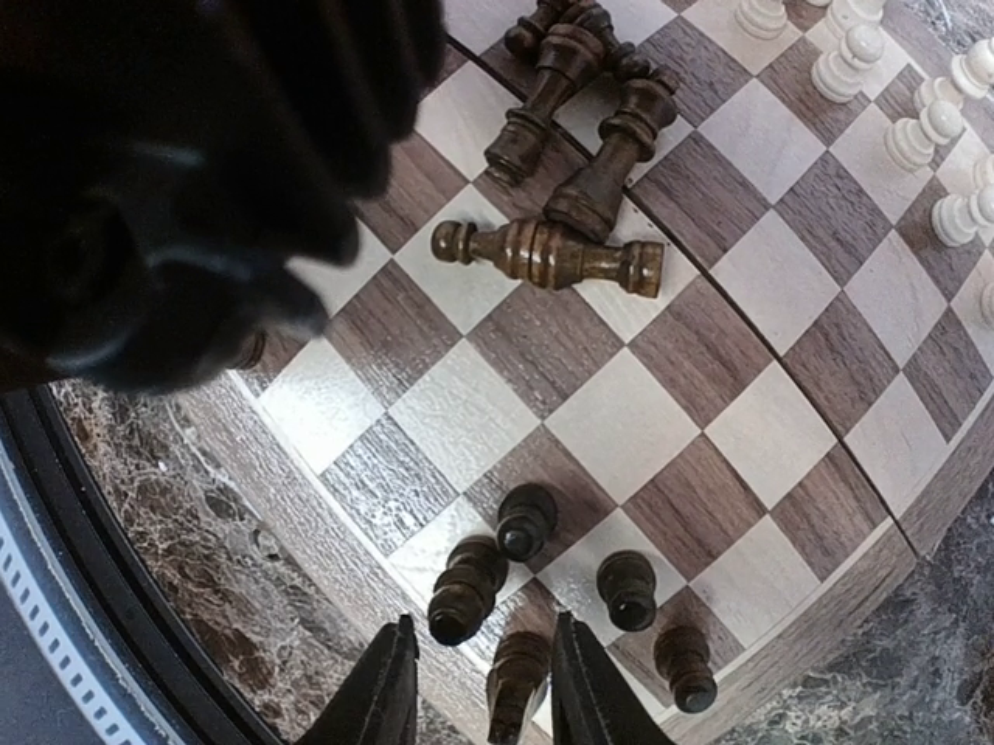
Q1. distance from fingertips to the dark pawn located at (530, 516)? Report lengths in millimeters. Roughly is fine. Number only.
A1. 32

